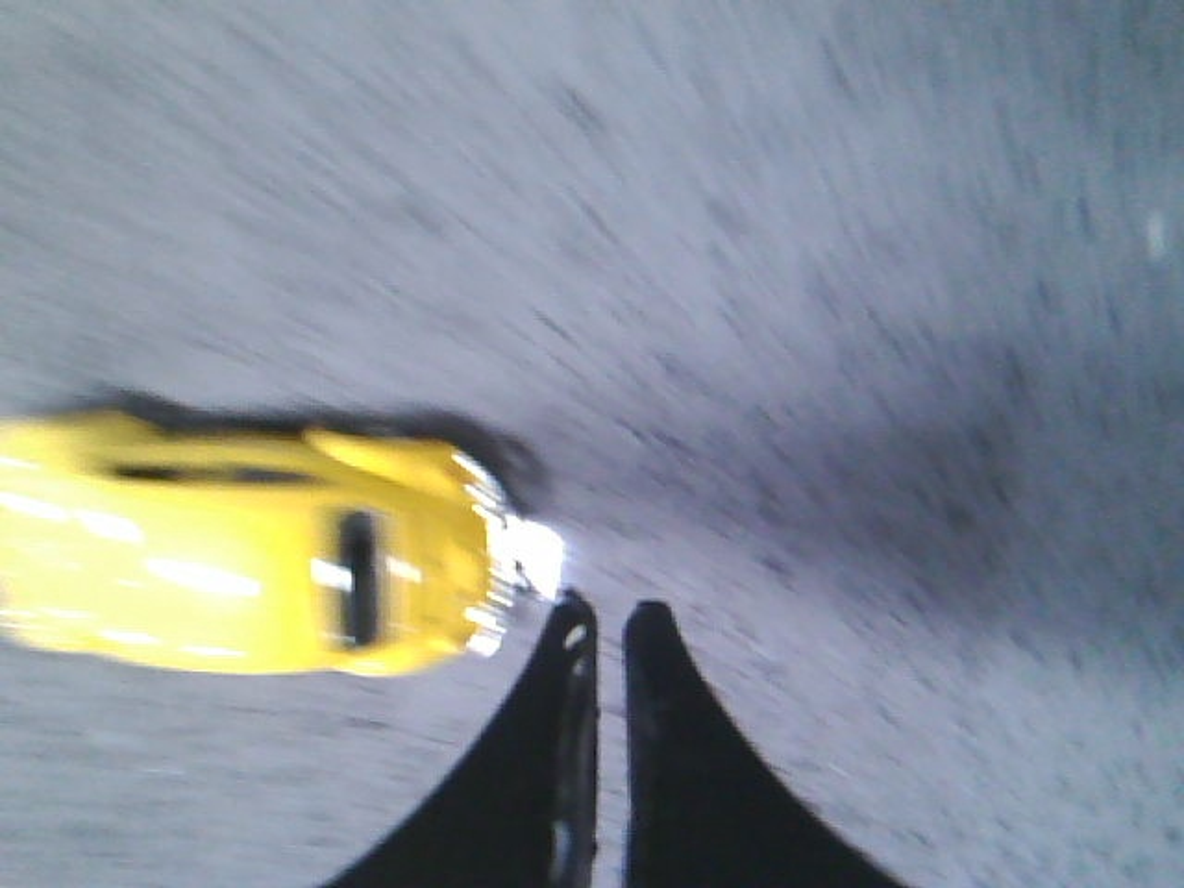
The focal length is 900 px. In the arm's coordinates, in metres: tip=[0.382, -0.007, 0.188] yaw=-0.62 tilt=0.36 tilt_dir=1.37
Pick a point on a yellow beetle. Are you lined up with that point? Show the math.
Yellow beetle: at (309, 546)
Where the gripper would land: (654, 560)
Offset right in the picture ≈ -0.064 m
Offset up in the picture ≈ 0.009 m
Picture right, in the arm's axes = (cos(yaw), sin(yaw)) = (cos(-0.62), sin(-0.62)) = (0.814, -0.581)
Picture up, in the arm's axes = (-sin(yaw), cos(yaw)) = (0.581, 0.814)
Move = offset right * picture right + offset up * picture up = -0.064 * (0.814, -0.581) + 0.009 * (0.581, 0.814) = (-0.047, 0.045) m
Target = tip + move = (0.382, -0.007) + (-0.047, 0.045) = (0.335, 0.038) m
Distance to move = sqrt((-0.047)^2 + 0.045^2) = 0.065 m
Lined up (within 0.02 m)? 0.065 >= 0.02, so no
